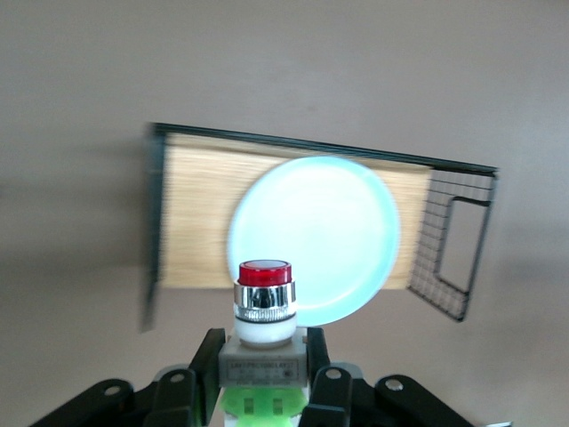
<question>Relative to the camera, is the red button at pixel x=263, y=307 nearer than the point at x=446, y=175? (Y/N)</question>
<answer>Y</answer>
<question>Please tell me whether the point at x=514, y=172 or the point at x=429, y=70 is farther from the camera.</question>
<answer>point at x=514, y=172</answer>
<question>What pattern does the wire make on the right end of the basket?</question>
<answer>A grid or mesh</answer>
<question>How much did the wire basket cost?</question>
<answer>Can't tell from the photo</answer>
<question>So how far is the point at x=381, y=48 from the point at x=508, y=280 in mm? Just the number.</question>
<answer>522</answer>
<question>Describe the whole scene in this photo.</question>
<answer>A dark wire basket with a pale wooden base sits on a plain grey surface, with a round light-blue plate-like disc over it. In front, at the bottom of the view, are black gripper arms and a white part with a silver ring and a red top. The photo is somewhat blurry.</answer>
